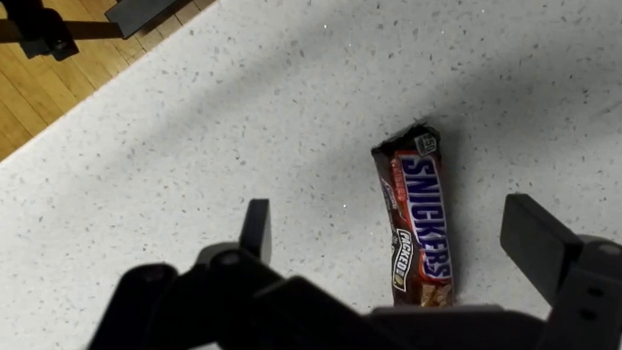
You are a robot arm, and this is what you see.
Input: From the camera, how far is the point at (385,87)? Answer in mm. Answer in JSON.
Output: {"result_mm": 232}
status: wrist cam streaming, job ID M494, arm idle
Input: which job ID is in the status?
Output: Job ID M494
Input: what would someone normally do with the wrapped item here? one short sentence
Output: It's a candy bar, so you'd unwrap it and eat it as a snack.
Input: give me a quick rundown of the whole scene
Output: A Snickers bar in a brown wrapper lies on a white speckled surface. Black gripper parts come in from the bottom and right edges. A bit of wood flooring and some dark frame parts show in the top left corner.
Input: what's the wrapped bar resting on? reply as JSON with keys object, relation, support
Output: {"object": "wrapped bar", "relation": "on", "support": "white speckled surface"}
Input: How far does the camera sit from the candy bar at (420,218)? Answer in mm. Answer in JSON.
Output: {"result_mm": 228}
